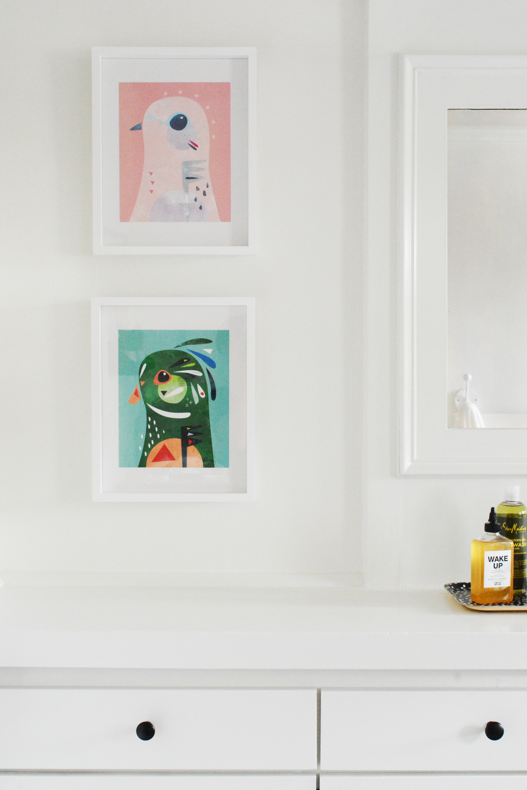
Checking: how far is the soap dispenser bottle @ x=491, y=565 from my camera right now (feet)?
About 3.9 ft.

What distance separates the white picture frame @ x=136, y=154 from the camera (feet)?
4.3 ft, roughly.

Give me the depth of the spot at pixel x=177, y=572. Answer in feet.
Its depth is about 4.4 ft.

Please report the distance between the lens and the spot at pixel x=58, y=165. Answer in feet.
4.4 ft, roughly.

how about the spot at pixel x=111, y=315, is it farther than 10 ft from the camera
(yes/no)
no

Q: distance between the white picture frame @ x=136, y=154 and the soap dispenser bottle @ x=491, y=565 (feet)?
It's about 3.2 ft.

